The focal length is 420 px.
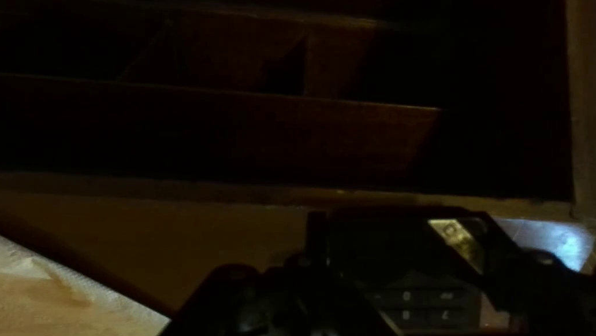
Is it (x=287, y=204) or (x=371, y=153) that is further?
(x=371, y=153)

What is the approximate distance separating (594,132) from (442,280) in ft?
0.398

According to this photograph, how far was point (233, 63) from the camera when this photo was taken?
40.5cm

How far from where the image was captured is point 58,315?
0.218m

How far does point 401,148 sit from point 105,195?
19.8 cm

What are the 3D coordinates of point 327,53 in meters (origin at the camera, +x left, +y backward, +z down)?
(-0.028, -0.397, -0.106)

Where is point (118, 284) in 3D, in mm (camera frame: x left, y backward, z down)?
(88, -213, 57)

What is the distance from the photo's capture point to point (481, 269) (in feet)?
0.468

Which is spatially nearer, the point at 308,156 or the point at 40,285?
the point at 40,285

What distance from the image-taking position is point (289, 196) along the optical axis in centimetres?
18.2

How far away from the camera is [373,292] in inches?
5.30

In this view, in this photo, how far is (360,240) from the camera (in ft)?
0.457

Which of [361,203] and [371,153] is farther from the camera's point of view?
[371,153]

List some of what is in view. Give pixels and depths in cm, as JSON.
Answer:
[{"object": "remote", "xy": [428, 304], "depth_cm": 13.4}]

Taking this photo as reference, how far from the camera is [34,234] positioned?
193mm

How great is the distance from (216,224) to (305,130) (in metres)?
0.123

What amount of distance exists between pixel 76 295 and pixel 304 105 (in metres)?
0.166

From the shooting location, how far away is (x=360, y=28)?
1.249ft
